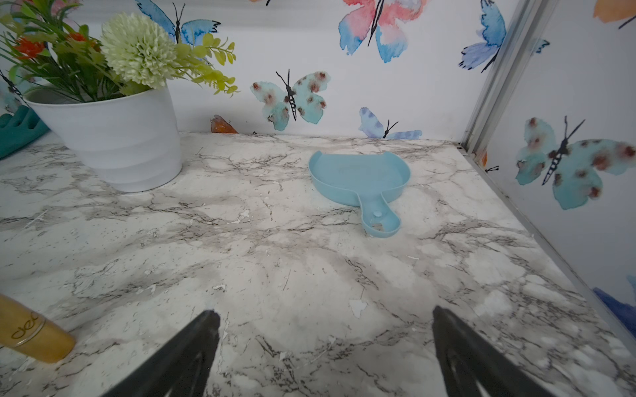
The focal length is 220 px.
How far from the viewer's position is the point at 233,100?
440 millimetres

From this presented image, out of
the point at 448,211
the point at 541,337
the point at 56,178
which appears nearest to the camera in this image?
the point at 541,337

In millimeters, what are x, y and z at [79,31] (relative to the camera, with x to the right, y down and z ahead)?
(-242, -156, 224)

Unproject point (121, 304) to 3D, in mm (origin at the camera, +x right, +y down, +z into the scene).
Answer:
(-169, 85, 189)

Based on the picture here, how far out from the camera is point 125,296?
0.20 m

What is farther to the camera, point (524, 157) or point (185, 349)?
point (524, 157)

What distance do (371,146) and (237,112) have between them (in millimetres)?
276

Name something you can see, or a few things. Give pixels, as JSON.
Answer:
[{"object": "gold lipstick", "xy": [30, 330]}]

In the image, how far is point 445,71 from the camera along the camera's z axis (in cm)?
39.6

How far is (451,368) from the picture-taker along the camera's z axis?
0.285 feet

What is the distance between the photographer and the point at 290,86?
16.62 inches

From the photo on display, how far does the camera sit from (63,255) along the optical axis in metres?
0.22

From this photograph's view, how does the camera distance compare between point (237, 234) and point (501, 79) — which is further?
point (501, 79)

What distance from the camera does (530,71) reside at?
1.139 feet

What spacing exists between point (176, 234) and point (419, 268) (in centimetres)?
26.2

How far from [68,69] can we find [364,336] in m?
0.36

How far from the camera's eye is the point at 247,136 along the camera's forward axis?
1.396 feet

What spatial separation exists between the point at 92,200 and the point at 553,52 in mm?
652
